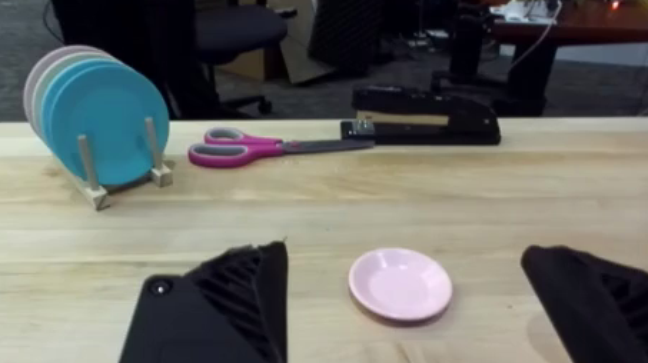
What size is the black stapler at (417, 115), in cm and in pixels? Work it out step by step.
Actual size ≈ 15.9 cm
Edges: (357, 114), (495, 118)
Apparent size = √((495 − 357)² + (118 − 114)²) = 138 px
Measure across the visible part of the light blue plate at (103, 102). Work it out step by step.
Actual size ≈ 11.5 cm
Edges: (45, 123), (168, 123)
Apparent size = 168 − 45 = 123 px
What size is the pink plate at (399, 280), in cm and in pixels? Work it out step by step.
Actual size ≈ 7.9 cm
Edges: (349, 285), (451, 285)
Apparent size = 451 − 349 = 102 px
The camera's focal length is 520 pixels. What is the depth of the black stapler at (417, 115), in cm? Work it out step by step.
Distance from the camera = focal length × actual size / apparent size = 520 × 15.9 / 138 = 59.9 cm
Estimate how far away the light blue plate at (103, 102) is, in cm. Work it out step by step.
Distance from the camera = focal length × actual size / apparent size = 520 × 11.5 / 123 = 48.6 cm
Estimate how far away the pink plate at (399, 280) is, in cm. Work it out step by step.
Distance from the camera = focal length × actual size / apparent size = 520 × 7.9 / 102 = 40.3 cm
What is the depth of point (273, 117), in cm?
262.9
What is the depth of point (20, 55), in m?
3.32
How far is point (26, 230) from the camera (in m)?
0.48
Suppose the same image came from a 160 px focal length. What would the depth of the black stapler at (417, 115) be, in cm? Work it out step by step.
Distance from the camera = focal length × actual size / apparent size = 160 × 15.9 / 138 = 18.4 cm
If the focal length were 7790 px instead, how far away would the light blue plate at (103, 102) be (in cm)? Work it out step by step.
Distance from the camera = focal length × actual size / apparent size = 7790 × 11.5 / 123 = 728.3 cm
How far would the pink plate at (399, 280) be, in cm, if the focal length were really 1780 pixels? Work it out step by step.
Distance from the camera = focal length × actual size / apparent size = 1780 × 7.9 / 102 = 137.9 cm
